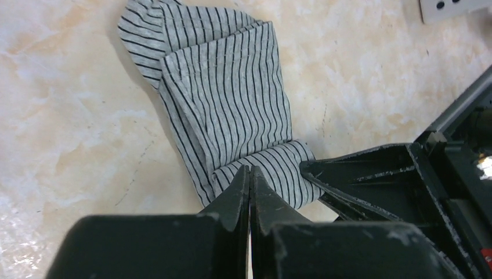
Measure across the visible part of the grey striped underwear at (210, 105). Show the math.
True size: about 10.0 cm
Endpoints: (171, 125), (281, 71)
Size in pixels = sqrt((281 - 171)^2 + (125 - 71)^2) = 123 px
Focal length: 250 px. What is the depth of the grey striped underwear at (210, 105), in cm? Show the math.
Distance from the camera = focal length * true size / size in pixels = 250 * 10.0 / 123 = 20.3 cm
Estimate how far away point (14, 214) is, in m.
0.143
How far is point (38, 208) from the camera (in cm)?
14.8
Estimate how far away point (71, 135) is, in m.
0.154
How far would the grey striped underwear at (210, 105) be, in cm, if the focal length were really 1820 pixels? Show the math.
Distance from the camera = focal length * true size / size in pixels = 1820 * 10.0 / 123 = 148.0 cm
